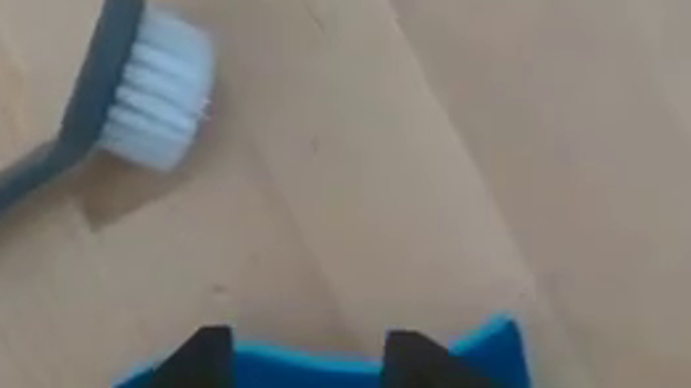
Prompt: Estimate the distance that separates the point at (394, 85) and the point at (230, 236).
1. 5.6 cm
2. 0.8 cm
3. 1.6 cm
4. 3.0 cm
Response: 1. 5.6 cm

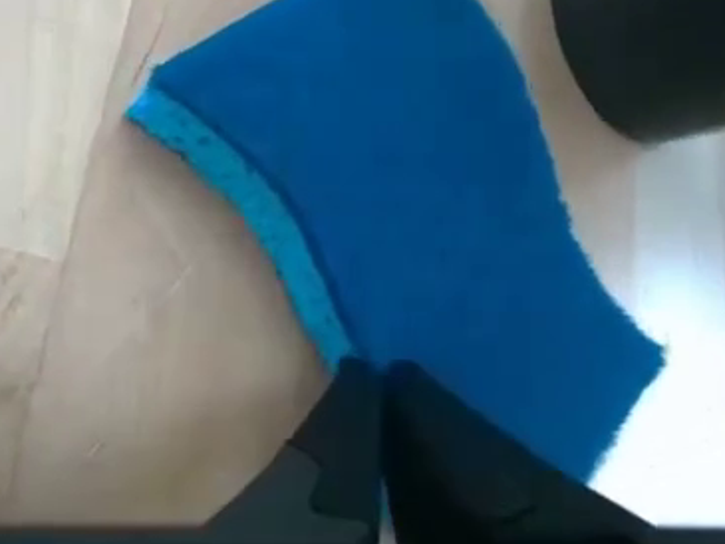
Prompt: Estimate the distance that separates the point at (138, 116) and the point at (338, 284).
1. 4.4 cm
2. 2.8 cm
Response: 1. 4.4 cm

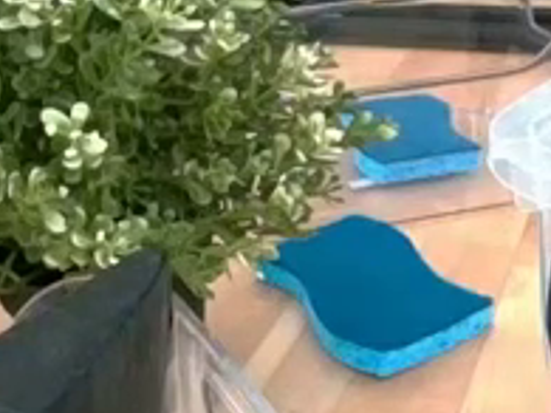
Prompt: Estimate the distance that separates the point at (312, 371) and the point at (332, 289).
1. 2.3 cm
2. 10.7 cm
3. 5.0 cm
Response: 3. 5.0 cm

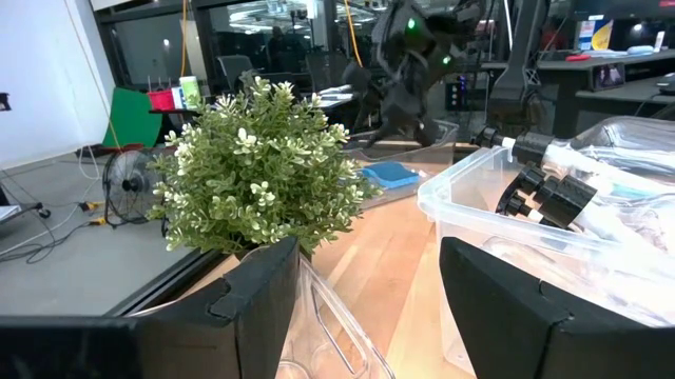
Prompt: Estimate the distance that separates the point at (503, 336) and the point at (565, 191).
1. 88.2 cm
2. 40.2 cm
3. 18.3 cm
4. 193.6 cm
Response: 3. 18.3 cm

